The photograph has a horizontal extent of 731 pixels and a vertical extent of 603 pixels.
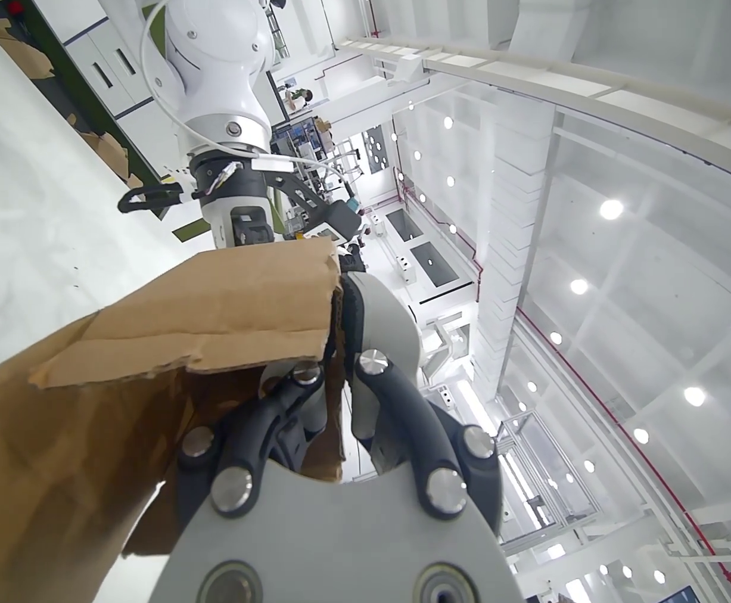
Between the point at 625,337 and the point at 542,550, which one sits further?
the point at 542,550

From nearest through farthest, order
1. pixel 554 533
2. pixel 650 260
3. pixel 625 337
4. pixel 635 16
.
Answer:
pixel 635 16
pixel 554 533
pixel 650 260
pixel 625 337

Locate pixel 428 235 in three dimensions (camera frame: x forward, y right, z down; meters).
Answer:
(6.222, 1.281, -1.415)

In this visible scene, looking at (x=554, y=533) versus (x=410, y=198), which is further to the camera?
(x=410, y=198)

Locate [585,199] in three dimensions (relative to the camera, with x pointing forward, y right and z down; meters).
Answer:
(3.276, 2.498, -1.155)

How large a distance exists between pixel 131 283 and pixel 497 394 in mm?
7155

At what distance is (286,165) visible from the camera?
0.24 m

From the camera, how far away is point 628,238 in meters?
2.99

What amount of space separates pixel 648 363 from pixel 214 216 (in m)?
4.73

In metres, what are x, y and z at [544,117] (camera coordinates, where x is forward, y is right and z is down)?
(3.055, 1.929, -1.995)

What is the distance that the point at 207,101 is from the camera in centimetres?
21.5

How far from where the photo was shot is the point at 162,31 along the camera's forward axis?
0.638ft

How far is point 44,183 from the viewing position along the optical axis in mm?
298

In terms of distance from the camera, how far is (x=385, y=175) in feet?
20.62

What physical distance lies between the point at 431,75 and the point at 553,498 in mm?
5576

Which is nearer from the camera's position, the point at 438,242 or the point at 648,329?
the point at 648,329

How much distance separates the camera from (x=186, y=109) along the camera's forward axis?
21.5cm

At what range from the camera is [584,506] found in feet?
9.06

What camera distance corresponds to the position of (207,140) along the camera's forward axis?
0.704 feet

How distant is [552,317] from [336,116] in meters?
4.70

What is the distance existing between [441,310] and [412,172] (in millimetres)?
3007

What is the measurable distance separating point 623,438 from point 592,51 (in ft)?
15.84

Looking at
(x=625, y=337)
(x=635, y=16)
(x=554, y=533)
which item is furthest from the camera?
(x=625, y=337)
